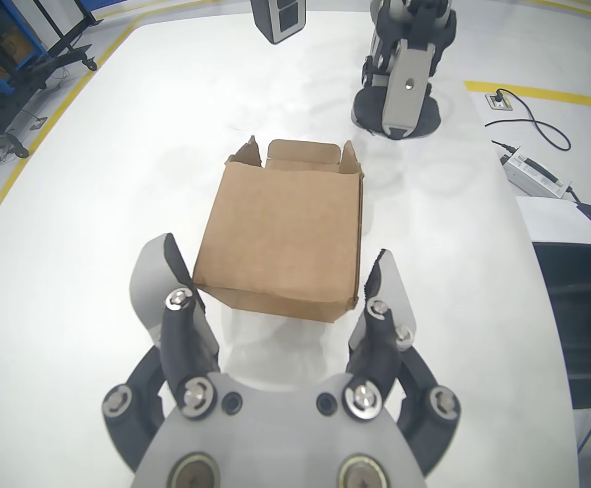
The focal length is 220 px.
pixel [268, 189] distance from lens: 0.128 m
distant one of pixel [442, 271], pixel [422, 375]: Pixel [442, 271]
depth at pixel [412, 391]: 0.075 m
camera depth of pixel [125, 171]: 0.252 m
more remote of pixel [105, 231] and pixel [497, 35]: Pixel [497, 35]
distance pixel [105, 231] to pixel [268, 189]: 0.197 m
